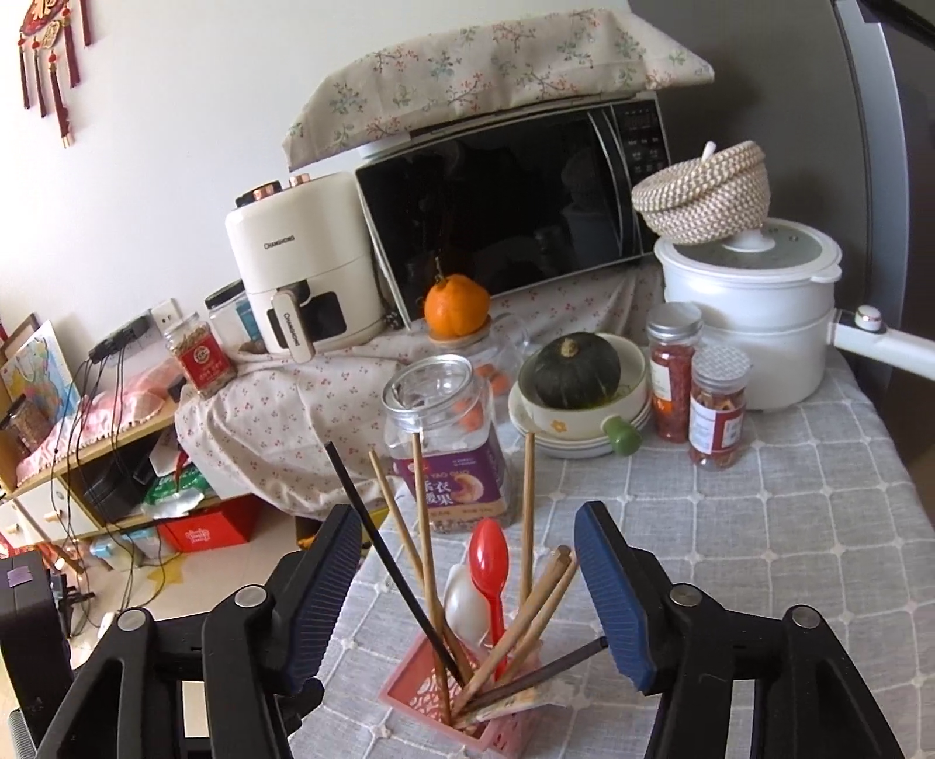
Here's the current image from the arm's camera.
In this frame rotated by 180 degrees, is the white cooker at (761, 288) to the left or right of the green pumpkin?
Answer:
Left.
To pan the camera from the green pumpkin toward the white cooker, which way should it not turn, right or left?
Answer:
Left.
